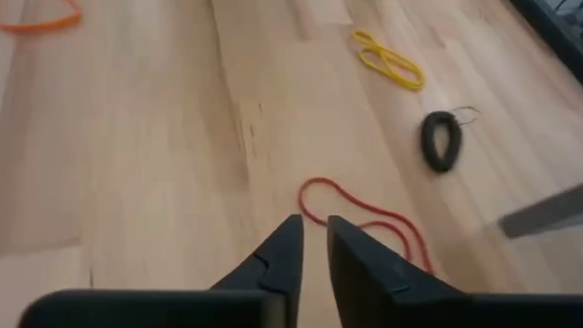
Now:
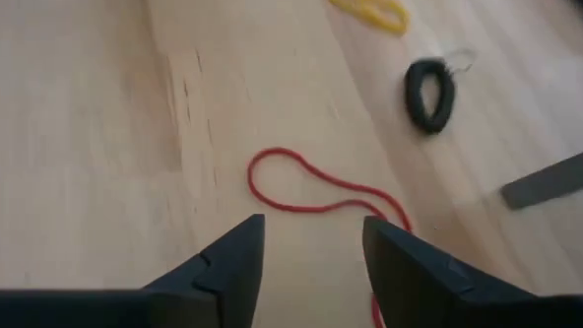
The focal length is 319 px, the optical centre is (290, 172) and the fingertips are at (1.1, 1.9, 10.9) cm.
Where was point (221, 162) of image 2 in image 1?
[278, 185]
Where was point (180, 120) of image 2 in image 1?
[248, 155]
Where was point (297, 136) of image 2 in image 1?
[335, 167]
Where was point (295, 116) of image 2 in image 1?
[334, 153]
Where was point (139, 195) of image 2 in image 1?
[219, 209]
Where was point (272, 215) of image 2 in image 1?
[316, 228]
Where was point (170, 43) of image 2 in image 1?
[240, 93]
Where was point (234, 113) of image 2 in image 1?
[288, 149]
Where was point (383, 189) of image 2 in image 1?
[403, 214]
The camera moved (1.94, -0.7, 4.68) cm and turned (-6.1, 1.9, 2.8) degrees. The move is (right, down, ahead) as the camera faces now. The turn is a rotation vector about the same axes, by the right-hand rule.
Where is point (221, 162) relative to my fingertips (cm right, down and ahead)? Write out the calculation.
In image 1: (278, 185)
Lens distortion: small
Without the rotation = (278, 185) rotated by (6.1, -1.9, -2.8) degrees = (267, 152)
Shift in x = 267 - 221 = 46 px
Pixels from centre = 267 - 290 = -23 px
Depth = (focal length * move right - pixels from centre * move ahead) / shift = (319 * 1.94 - (-23) * 4.68) / 46 = (618.86 - (-107.64)) / 46 = 726.5 / 46 = 15.8 cm
Right of the camera = (x - centre x) * depth / focal length = (221 - 290) * 15.8 / 319 = -3.4 cm
Down from the camera = (y - centre y) * depth / focal length = (162 - 172) * 15.8 / 319 = -0.5 cm
From the fingertips = (right, down, depth) - fingertips = (-3.4, -0.5, 15.8) - (1.1, 1.9, 10.9) = (-4.5, -2.4, 4.9) cm
If I closed now, would that point be between the fingertips? no
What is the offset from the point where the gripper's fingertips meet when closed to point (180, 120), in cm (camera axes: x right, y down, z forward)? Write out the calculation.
In image 1: (248, 155)
Lens distortion: small
Without the rotation = (248, 155) rotated by (6.1, -1.9, -2.8) degrees = (235, 123)
Shift in x = 235 - 180 = 55 px
Pixels from centre = 235 - 290 = -55 px
Depth = (focal length * move right - pixels from centre * move ahead) / shift = (319 * 1.94 - (-55) * 4.68) / 55 = (618.86 - (-257.4)) / 55 = 876.26 / 55 = 15.9 cm
Right of the camera = (x - centre x) * depth / focal length = (180 - 290) * 15.9 / 319 = -5.5 cm
Down from the camera = (y - centre y) * depth / focal length = (120 - 172) * 15.9 / 319 = -2.6 cm
From the fingertips = (right, down, depth) - fingertips = (-5.5, -2.6, 15.9) - (1.1, 1.9, 10.9) = (-6.6, -4.5, 5.0) cm
If I closed now, would that point be between the fingertips? no
